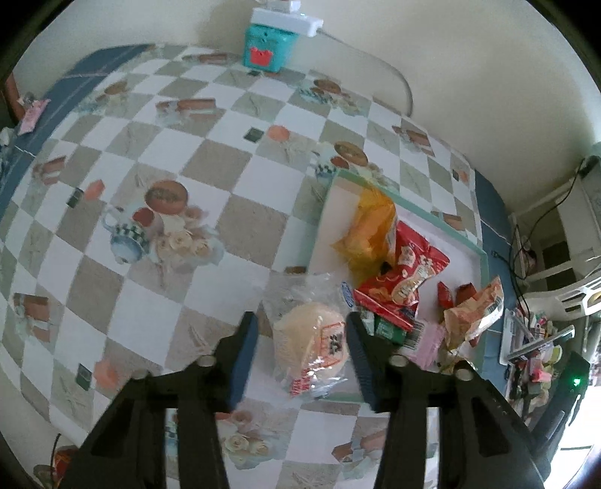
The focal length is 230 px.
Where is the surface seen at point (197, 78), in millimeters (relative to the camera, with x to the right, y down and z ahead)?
(-168, -297, 266)

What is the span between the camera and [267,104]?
28.1cm

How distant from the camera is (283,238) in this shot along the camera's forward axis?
0.231 metres

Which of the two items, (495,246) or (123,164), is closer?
(123,164)

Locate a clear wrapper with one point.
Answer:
[312, 342]

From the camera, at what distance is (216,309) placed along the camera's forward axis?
0.195 metres

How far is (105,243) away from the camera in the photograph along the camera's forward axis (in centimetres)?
17.4

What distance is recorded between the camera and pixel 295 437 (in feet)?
0.579

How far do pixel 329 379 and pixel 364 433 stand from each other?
0.148 metres

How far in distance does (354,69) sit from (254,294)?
0.439m

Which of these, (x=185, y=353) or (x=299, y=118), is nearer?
(x=185, y=353)

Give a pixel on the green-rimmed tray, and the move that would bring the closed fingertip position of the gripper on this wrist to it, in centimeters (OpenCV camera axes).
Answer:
(432, 216), offset (17.8, -9.0, 13.9)

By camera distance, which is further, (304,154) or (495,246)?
(495,246)

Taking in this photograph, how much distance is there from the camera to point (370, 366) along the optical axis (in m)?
0.078

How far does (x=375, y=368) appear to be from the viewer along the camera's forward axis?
0.076 m

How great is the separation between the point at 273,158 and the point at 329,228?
0.349ft

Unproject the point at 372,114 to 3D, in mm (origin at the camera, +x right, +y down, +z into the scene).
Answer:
(131, -258, 343)

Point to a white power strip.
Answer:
(288, 22)

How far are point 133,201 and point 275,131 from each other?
0.194 meters

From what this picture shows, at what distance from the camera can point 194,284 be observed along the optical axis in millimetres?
194
